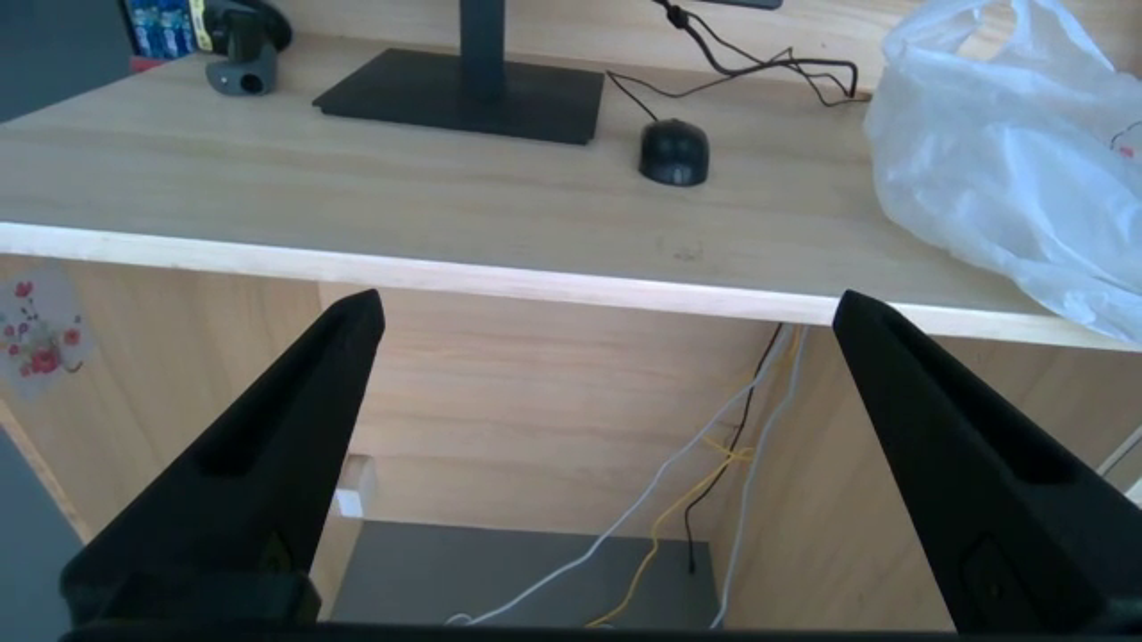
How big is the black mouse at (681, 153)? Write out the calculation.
Actual span ~ 4.9 cm
Edges: (641, 149), (708, 156)
Span in the image = sqrt((708 - 641)**2 + (156 - 149)**2) = 67 px
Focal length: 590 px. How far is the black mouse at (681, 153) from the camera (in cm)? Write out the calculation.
Depth = focal length * actual span / span in the image = 590 * 4.9 / 67 = 43.1 cm
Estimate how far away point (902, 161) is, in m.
0.371
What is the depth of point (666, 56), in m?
0.680
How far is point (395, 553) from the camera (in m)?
1.126
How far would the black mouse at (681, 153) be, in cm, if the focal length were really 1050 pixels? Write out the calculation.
Depth = focal length * actual span / span in the image = 1050 * 4.9 / 67 = 76.8 cm
